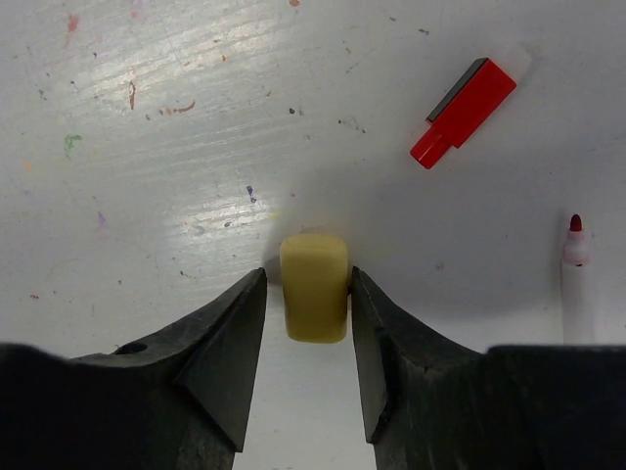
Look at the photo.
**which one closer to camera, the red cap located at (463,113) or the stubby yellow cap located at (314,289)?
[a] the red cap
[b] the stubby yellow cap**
[a] the red cap

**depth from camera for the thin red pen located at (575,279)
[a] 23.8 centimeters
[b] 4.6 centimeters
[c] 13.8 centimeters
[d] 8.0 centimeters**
[c] 13.8 centimeters

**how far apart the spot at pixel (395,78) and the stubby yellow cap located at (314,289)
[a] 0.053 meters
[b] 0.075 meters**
[b] 0.075 meters

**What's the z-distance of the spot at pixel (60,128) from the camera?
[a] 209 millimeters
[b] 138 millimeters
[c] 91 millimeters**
[b] 138 millimeters

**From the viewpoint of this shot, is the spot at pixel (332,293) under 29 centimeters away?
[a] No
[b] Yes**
[b] Yes

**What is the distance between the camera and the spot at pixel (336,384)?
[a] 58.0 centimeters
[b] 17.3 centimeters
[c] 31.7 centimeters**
[b] 17.3 centimeters

